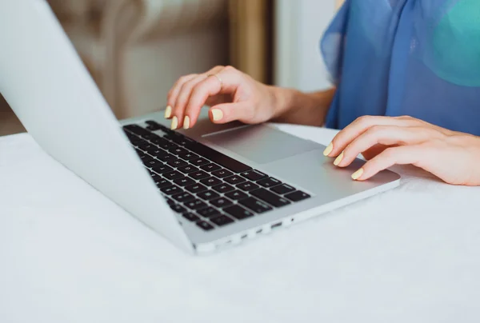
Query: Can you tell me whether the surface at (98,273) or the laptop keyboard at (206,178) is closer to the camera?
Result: surface at (98,273)
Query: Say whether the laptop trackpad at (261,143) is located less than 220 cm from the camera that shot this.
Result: Yes
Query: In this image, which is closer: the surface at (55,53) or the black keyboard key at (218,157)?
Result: surface at (55,53)
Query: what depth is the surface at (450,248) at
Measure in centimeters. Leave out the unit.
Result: 77.7
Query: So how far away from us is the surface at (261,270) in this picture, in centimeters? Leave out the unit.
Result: 74.3
